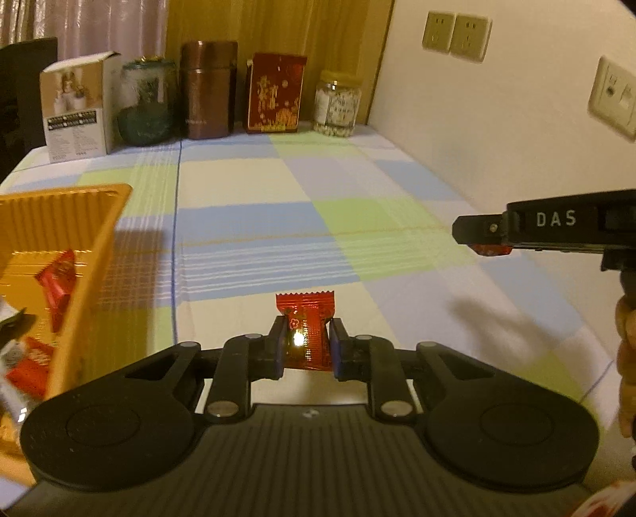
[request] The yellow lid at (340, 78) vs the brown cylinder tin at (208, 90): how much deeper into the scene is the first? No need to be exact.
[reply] 84 mm
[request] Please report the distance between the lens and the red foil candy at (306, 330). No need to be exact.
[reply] 145 mm
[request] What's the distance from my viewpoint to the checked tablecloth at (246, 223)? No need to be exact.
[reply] 333 mm
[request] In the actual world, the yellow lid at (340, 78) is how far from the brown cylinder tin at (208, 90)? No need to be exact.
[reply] 272 mm
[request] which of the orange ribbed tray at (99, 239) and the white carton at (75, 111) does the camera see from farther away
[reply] the white carton
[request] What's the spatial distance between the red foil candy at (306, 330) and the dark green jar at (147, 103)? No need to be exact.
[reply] 504 mm
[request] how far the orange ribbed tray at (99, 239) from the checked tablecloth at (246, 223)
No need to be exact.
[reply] 173 mm
